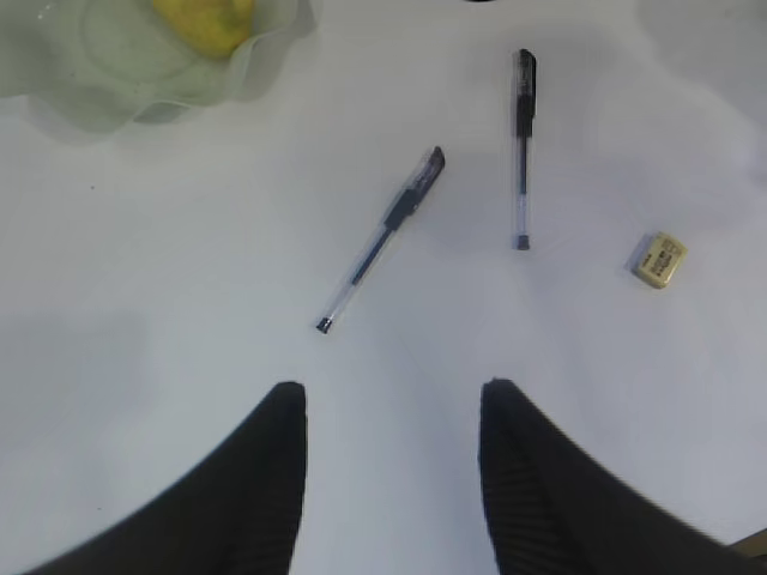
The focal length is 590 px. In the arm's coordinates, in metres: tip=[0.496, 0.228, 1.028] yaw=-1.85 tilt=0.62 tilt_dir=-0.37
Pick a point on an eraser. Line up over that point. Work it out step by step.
Eraser: at (658, 259)
Going straight down, the gripper lands at: (360, 419)
Offset right in the image ≈ 0.196 m
Offset up in the image ≈ 0.106 m
Image right, in the arm's axes = (cos(yaw), sin(yaw)) = (cos(-1.85), sin(-1.85)) = (-0.276, -0.961)
Image up, in the arm's axes = (-sin(yaw), cos(yaw)) = (0.961, -0.276)
Move = offset right × image right + offset up × image up = 0.196 × (-0.276, -0.961) + 0.106 × (0.961, -0.276) = (0.048, -0.218) m
New position = tip + move = (0.496, 0.228) + (0.048, -0.218) = (0.544, 0.010) m
Length of the move = √(0.048² + (-0.218)²) = 0.223 m
Already lined up (within 0.02 m)? 0.223 ≥ 0.02, so no
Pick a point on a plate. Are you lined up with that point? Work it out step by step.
Plate: at (72, 84)
Going straight down, the gripper lands at: (360, 419)
Offset right in the image ≈ -0.201 m
Offset up in the image ≈ 0.219 m
Image right, in the arm's axes = (cos(yaw), sin(yaw)) = (cos(-1.85), sin(-1.85)) = (-0.276, -0.961)
Image up, in the arm's axes = (-sin(yaw), cos(yaw)) = (0.961, -0.276)
Move = offset right × image right + offset up × image up = -0.201 × (-0.276, -0.961) + 0.219 × (0.961, -0.276) = (0.266, 0.133) m
New position = tip + move = (0.496, 0.228) + (0.266, 0.133) = (0.762, 0.361) m
Length of the move = √(0.266² + 0.133²) = 0.297 m
Lined up (within 0.02 m)? 0.297 ≥ 0.02, so no
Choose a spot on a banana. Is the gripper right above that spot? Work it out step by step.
Banana: at (206, 22)
Going straight down, the gripper lands at: (360, 419)
Offset right in the image ≈ -0.104 m
Offset up in the image ≈ 0.243 m
Image right, in the arm's axes = (cos(yaw), sin(yaw)) = (cos(-1.85), sin(-1.85)) = (-0.276, -0.961)
Image up, in the arm's axes = (-sin(yaw), cos(yaw)) = (0.961, -0.276)
Move = offset right × image right + offset up × image up = -0.104 × (-0.276, -0.961) + 0.243 × (0.961, -0.276) = (0.262, 0.033) m
New position = tip + move = (0.496, 0.228) + (0.262, 0.033) = (0.758, 0.261) m
Length of the move = √(0.262² + 0.033²) = 0.264 m
Lined up (within 0.02 m)? 0.264 ≥ 0.02, so no
